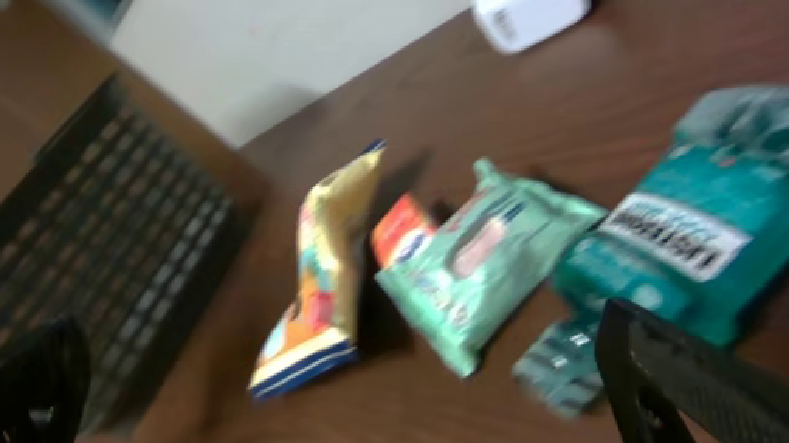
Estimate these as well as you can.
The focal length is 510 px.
Compared with the jaws, is the snack packet at pixel (309, 347) on the left or the right?
left
lateral delta fingertips to the white barcode label
Answer in centimeters.
14.6 right
Estimate how far from the lens the green wipes packet at pixel (456, 287) is. Answer in centimeters.
29.1
how far ahead along the gripper direction is the snack packet at pixel (309, 347)
Answer in centimeters.
18.4
With respect to the gripper, is the green wipes packet at pixel (456, 287) located on the left or on the right?
right
How far away from the viewer does the white barcode label sit in centimeters?
21.8
